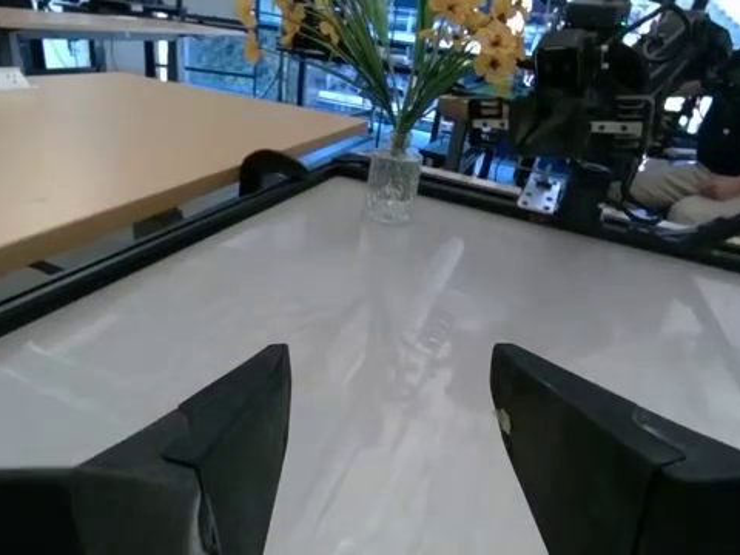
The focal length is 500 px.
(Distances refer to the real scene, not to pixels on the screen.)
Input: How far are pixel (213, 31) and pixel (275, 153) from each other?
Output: It comes to 326.5 centimetres.
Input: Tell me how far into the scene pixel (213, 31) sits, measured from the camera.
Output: Roughly 341.8 centimetres from the viewpoint.
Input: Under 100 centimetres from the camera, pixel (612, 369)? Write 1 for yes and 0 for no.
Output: 1
